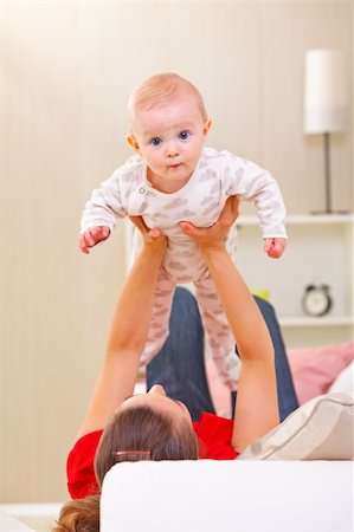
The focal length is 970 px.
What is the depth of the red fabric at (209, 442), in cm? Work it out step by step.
Opposite edges: (66, 470), (232, 427)
True size ≈ 31.7 cm
Size in pixels = √((232 - 66)² + (470 - 427)²) = 171 px
Distance = focal length × true size / size in pixels = 970 × 31.7 / 171 = 179.8 cm
